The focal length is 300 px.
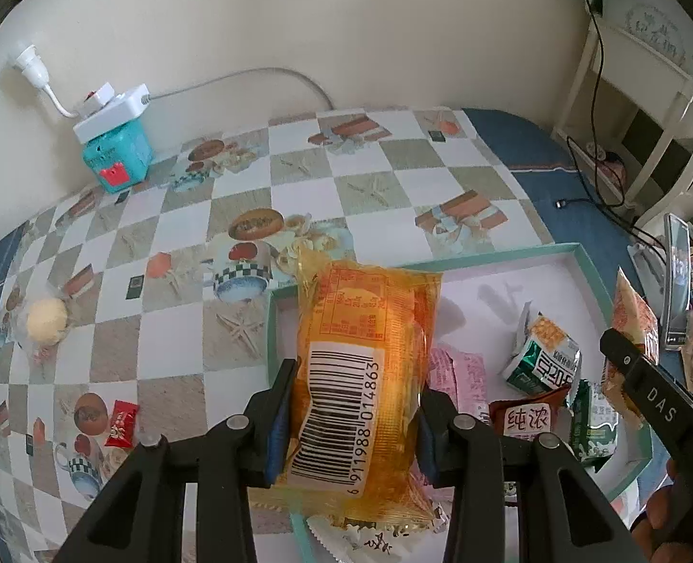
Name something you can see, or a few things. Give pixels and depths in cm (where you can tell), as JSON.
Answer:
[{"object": "round yellow snack", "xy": [47, 319]}, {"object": "small red candy", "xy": [122, 423], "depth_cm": 15.8}, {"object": "white power strip", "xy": [114, 115]}, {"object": "clear orange snack pack", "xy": [363, 346]}, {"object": "pink pack", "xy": [469, 375], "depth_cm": 15.6}, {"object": "dark red pack", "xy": [528, 416], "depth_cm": 14.4}]

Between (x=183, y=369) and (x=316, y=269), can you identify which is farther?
(x=183, y=369)

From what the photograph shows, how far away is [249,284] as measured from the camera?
0.23 meters

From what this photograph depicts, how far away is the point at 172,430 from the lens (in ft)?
0.56

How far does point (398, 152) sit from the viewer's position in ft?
1.07

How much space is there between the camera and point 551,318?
0.22 metres

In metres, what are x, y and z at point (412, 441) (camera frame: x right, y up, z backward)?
(0.022, -0.053, -0.085)

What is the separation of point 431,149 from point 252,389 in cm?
33.0

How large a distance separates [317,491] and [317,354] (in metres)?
0.05

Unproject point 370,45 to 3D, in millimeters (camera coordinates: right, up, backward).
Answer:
(33, 325, -306)

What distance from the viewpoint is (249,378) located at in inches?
7.70

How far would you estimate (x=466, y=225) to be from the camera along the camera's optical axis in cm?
26.8

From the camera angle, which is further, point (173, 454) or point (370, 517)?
point (370, 517)

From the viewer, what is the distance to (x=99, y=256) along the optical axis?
25.4 centimetres

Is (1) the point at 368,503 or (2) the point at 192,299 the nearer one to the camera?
(1) the point at 368,503

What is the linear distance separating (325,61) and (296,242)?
27.3cm

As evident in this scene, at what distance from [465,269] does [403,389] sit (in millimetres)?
164

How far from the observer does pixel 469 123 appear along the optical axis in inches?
14.28
